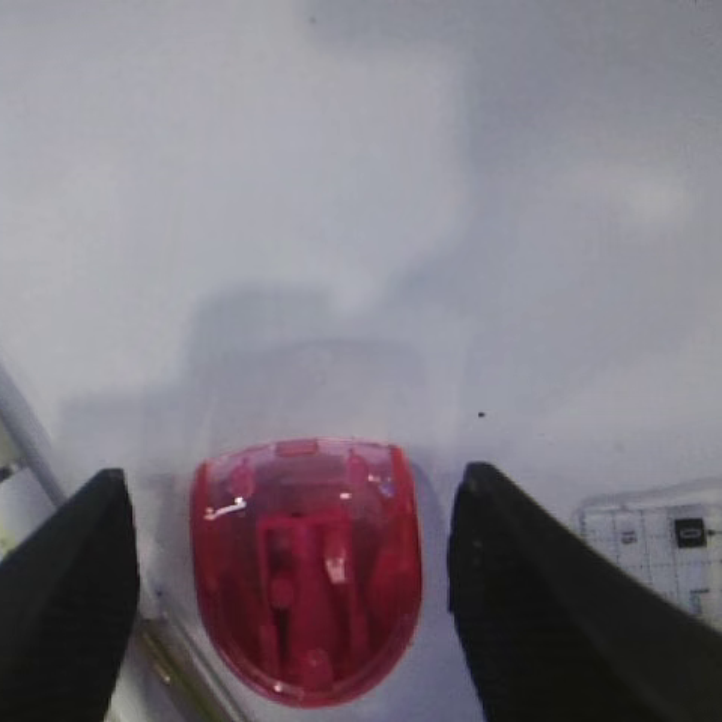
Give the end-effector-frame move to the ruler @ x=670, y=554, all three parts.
6.9 cm right, then 1.9 cm down, then 0.4 cm forward

